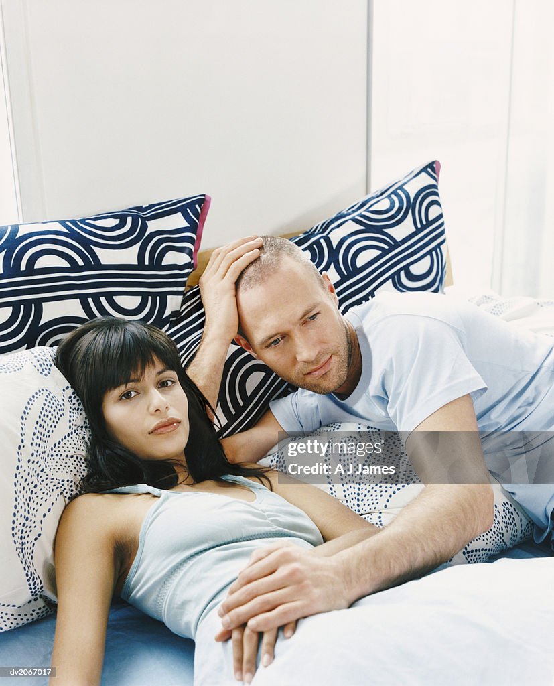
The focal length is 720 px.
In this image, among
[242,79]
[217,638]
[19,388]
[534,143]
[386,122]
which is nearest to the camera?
[217,638]

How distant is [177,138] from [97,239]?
47cm

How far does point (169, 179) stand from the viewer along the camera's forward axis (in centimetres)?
159

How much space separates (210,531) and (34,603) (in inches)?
10.0

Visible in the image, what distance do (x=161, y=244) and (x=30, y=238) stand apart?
9.0 inches

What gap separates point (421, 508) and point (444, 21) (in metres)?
1.84

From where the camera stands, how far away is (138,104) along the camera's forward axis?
1517 millimetres

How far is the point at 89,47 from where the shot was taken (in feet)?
4.67

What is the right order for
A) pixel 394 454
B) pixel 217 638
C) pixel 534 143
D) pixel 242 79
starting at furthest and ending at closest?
pixel 534 143, pixel 242 79, pixel 394 454, pixel 217 638

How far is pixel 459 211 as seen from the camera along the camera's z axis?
2.49m

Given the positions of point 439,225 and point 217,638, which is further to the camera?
point 439,225

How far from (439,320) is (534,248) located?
5.17ft

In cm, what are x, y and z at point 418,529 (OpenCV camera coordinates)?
(19, 25, 97)

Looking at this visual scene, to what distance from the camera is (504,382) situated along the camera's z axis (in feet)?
4.30

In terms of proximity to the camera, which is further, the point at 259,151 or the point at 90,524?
the point at 259,151

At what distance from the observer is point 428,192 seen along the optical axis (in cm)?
172

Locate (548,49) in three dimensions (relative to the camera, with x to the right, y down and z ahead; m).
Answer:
(0.92, -0.99, 2.43)

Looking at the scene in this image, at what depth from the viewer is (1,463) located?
0.92 meters

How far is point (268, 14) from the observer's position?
1.71 m

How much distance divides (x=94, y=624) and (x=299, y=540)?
29 centimetres

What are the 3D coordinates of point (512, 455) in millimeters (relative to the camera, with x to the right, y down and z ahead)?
(422, 202, 1290)

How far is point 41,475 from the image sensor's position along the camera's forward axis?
0.97 meters

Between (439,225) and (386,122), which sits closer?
(439,225)
